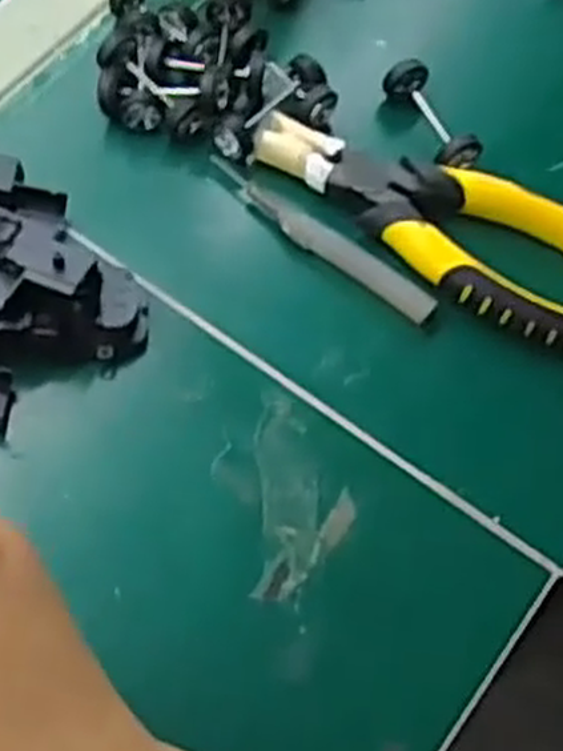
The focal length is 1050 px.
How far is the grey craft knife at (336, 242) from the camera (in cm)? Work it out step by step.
Opposite edges: (209, 158), (435, 310)
Physical size across the line of sight ≈ 11.0 cm
Size in pixels = √((435 - 209)² + (310 - 158)²) = 272 px
Distance from the camera = focal length · physical size / size in pixels = 1050 · 11.0 / 272 = 42.5 cm
